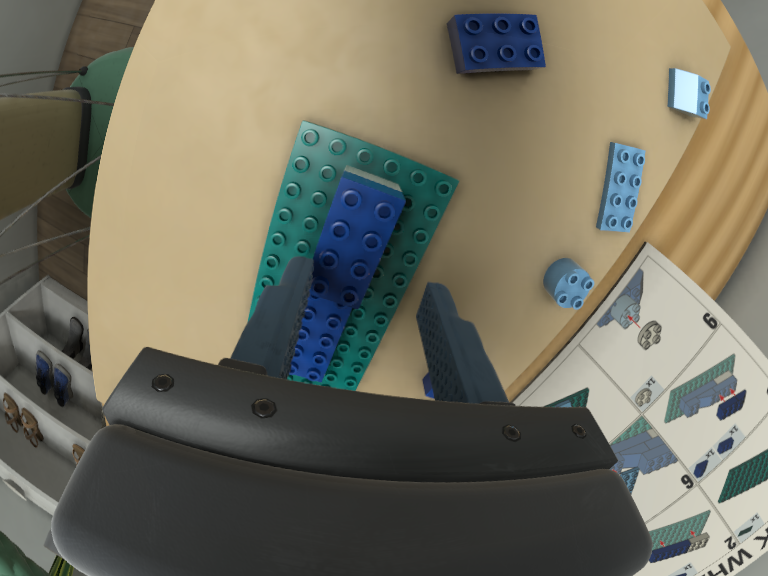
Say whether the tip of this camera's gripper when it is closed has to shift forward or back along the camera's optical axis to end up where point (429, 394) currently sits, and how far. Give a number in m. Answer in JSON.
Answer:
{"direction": "forward", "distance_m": 0.098}

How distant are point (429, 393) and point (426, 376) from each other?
1.7cm

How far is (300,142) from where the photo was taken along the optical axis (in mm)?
169

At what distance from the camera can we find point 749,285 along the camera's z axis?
226 mm

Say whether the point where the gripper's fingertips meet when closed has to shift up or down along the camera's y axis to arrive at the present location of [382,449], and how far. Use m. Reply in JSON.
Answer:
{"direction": "down", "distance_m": 0.028}

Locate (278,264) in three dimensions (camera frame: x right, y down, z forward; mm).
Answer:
(-66, -15, 201)

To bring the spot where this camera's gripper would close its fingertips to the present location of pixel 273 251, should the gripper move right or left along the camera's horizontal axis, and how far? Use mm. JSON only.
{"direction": "left", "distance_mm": 61}

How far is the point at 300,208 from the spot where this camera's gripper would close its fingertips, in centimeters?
7.2

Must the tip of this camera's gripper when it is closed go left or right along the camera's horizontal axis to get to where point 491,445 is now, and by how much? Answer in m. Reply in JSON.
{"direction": "right", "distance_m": 0.029}

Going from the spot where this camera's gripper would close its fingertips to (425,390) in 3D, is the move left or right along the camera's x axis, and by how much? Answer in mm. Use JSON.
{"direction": "right", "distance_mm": 40}

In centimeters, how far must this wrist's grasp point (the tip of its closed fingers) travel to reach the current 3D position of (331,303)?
5.2

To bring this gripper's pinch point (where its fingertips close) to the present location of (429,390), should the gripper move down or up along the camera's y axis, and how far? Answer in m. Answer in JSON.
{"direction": "down", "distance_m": 0.079}

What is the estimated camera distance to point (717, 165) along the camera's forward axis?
0.188 m

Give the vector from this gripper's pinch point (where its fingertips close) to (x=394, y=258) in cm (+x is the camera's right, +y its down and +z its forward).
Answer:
(1.4, -1.9, 5.5)

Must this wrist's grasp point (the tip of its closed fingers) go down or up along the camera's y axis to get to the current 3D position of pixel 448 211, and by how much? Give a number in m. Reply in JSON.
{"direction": "up", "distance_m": 0.048}

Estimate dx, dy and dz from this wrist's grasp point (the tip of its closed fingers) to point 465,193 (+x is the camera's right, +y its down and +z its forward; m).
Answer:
(0.057, -0.058, 0.042)

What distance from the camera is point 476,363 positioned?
0.340ft

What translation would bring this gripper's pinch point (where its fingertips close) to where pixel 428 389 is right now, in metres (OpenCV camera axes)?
(0.042, 0.079, 0.099)
